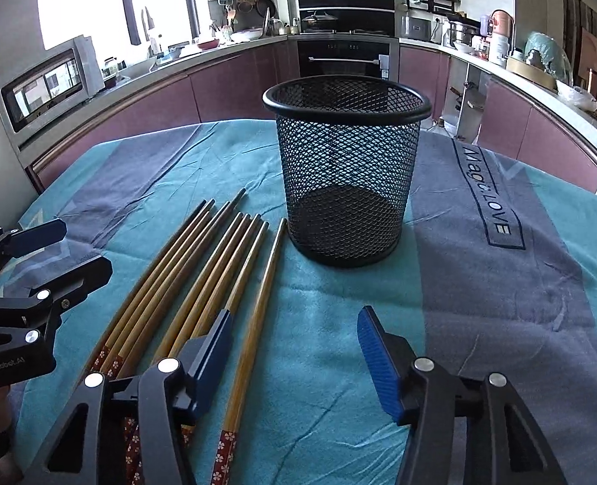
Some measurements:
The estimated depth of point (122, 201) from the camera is 24 cm.
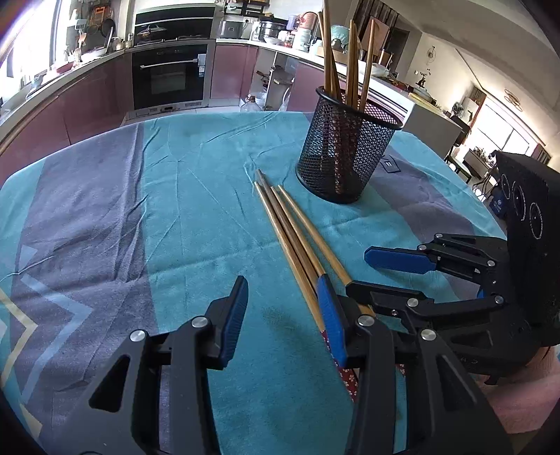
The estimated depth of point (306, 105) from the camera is 112 cm.
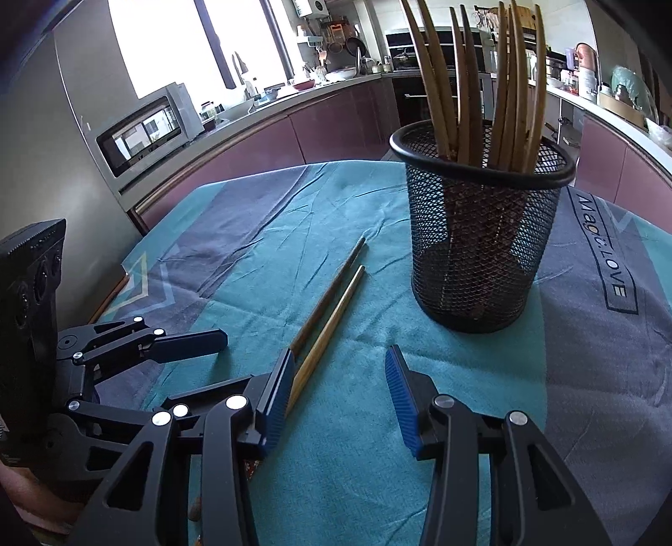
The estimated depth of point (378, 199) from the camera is 25 cm.
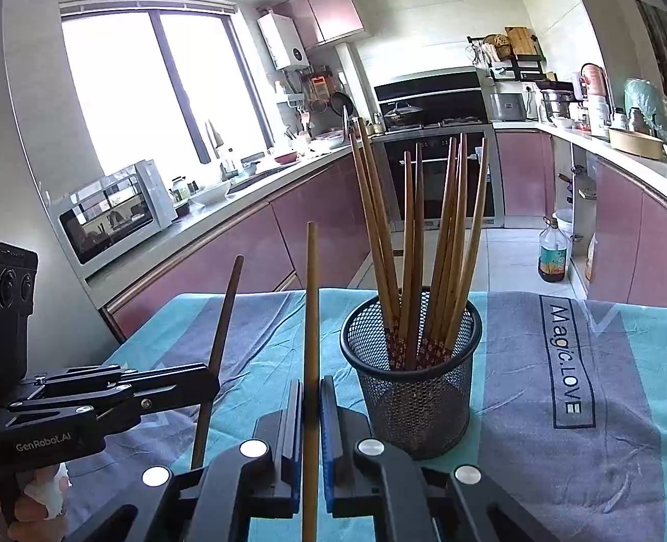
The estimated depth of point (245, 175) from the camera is 169 cm.
